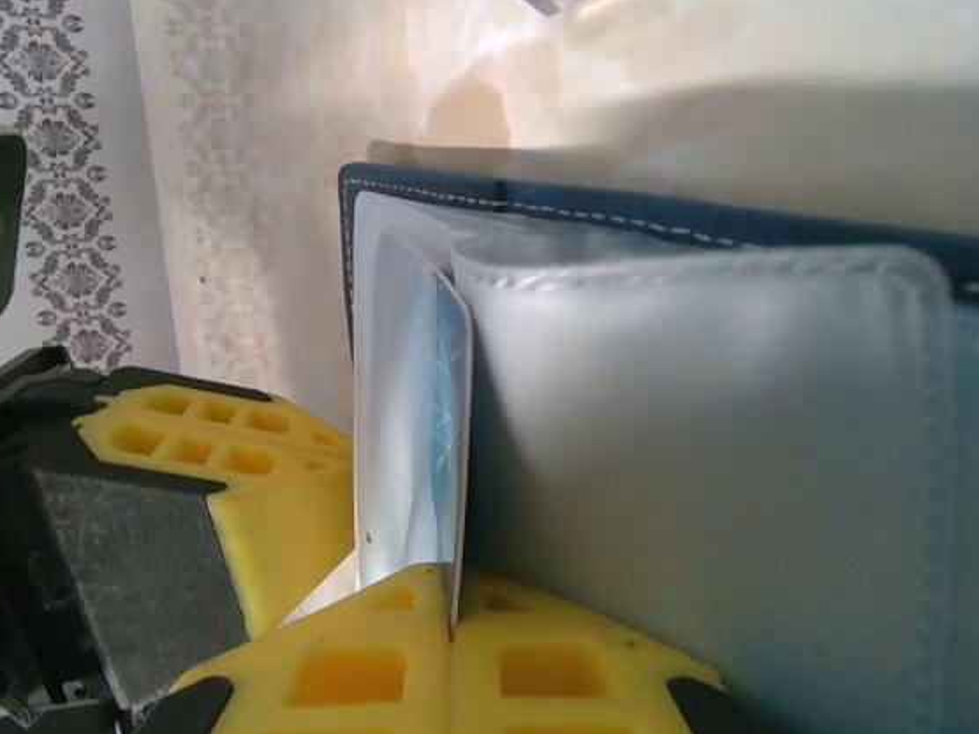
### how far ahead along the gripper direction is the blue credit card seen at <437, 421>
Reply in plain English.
Estimated 1.3 centimeters.

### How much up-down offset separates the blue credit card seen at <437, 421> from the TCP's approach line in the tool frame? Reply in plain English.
Around 2.1 centimeters up, I think.

